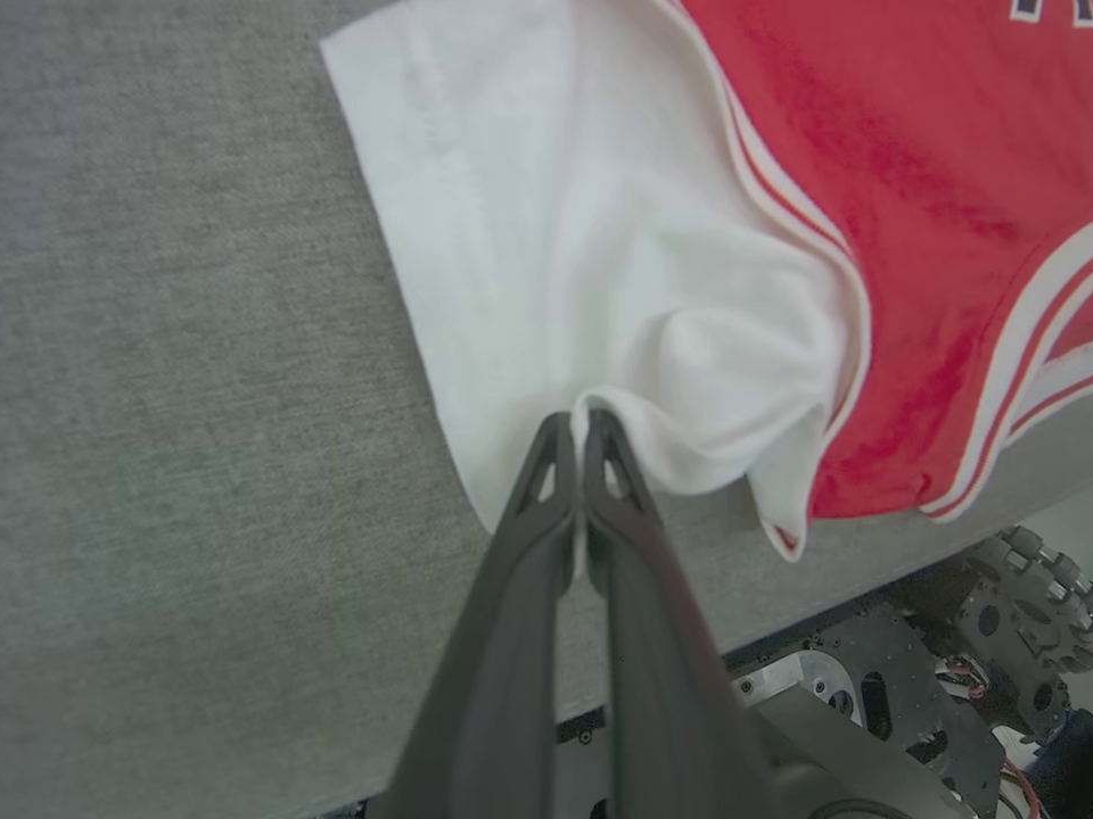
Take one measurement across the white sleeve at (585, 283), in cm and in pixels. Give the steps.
Real size ~ 7.9 cm
Endpoints: (417, 337), (773, 224)
Size in the image = sqrt((773 - 417)**2 + (337 - 224)**2) = 374 px
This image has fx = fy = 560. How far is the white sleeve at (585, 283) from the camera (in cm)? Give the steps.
Depth = focal length * real size / size in the image = 560 * 7.9 / 374 = 11.8 cm
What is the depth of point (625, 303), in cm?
11.8
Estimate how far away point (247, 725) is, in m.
0.116
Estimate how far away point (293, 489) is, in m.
0.111
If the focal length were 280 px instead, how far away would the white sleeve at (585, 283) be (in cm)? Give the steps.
Depth = focal length * real size / size in the image = 280 * 7.9 / 374 = 5.9 cm
